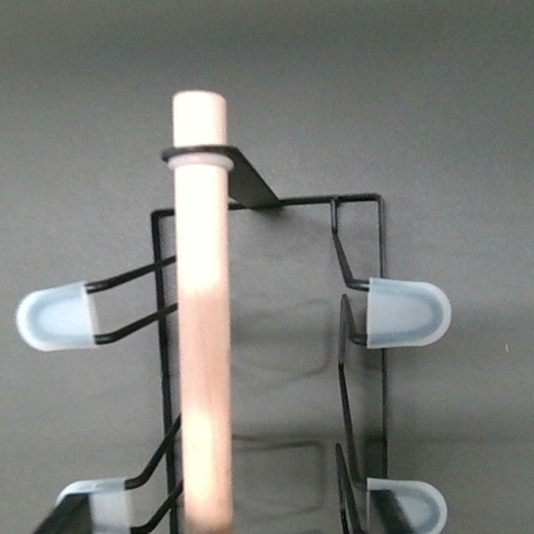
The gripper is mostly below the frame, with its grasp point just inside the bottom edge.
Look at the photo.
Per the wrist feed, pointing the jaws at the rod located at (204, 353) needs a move up.
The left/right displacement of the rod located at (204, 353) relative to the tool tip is 5 mm to the left.
